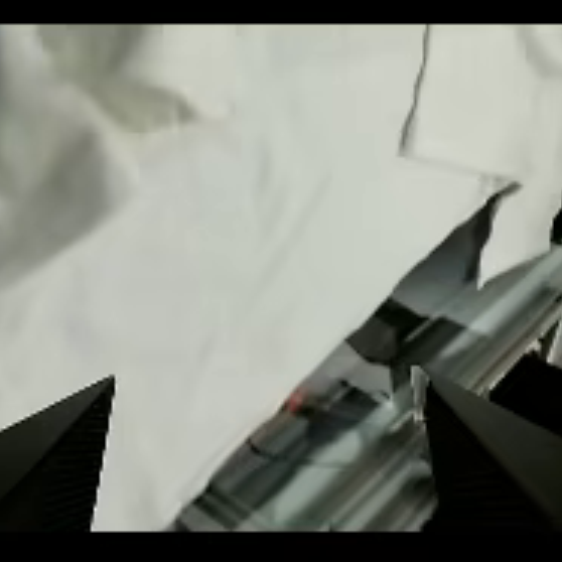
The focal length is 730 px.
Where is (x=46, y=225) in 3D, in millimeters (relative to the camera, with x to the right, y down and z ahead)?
(-83, -20, 256)

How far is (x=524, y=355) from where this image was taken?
31.82 inches

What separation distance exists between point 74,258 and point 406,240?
281 millimetres

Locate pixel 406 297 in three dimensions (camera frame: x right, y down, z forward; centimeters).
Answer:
(9.8, 1.3, 57.0)

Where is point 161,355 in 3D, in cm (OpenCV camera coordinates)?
(-5.5, 3.4, 33.3)

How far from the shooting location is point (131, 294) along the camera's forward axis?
0.995 feet

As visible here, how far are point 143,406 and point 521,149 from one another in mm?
409

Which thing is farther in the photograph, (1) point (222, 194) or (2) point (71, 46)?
(1) point (222, 194)

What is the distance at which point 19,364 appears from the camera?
0.884 ft

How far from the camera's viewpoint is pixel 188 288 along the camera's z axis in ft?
1.087

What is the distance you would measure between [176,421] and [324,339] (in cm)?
13.0

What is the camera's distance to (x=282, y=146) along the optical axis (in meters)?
0.347

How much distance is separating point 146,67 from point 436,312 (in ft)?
1.390

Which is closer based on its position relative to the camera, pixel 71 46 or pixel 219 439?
pixel 71 46

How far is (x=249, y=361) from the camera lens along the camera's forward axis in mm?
394

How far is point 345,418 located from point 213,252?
25.7 cm

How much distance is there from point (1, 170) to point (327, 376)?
1.080ft

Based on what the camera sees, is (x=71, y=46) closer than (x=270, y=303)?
Yes

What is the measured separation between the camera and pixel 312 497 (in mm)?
544

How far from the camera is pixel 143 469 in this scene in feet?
1.157

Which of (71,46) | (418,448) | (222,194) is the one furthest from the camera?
(418,448)

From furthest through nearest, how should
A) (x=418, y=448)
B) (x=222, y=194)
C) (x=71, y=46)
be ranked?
(x=418, y=448)
(x=222, y=194)
(x=71, y=46)

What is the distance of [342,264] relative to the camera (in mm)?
440
